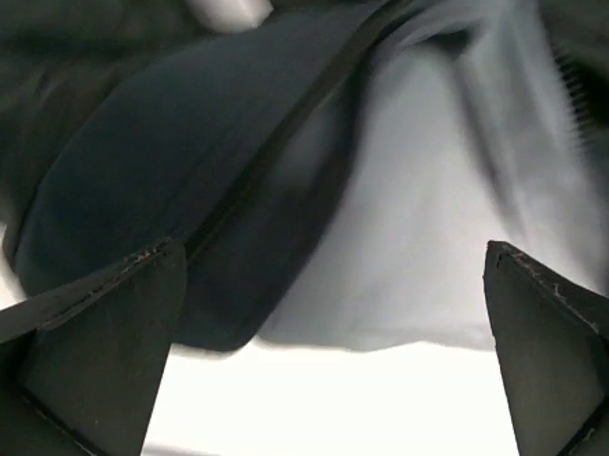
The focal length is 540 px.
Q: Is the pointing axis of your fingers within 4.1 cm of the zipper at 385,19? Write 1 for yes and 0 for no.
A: 1
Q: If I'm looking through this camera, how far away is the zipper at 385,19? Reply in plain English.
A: 19.3 cm from the camera.
